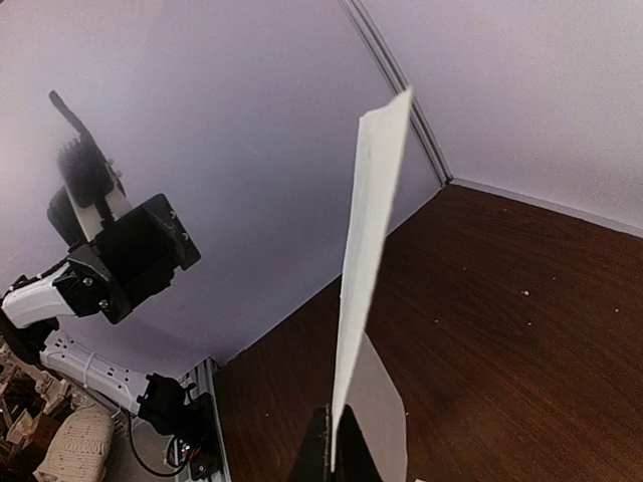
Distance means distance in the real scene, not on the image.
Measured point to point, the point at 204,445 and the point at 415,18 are 86.5cm apart.
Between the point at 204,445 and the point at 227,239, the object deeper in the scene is the point at 227,239.
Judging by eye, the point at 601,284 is 35.4cm from the camera.
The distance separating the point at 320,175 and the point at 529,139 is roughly 42.0cm.
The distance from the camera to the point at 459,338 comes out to 44.0cm.
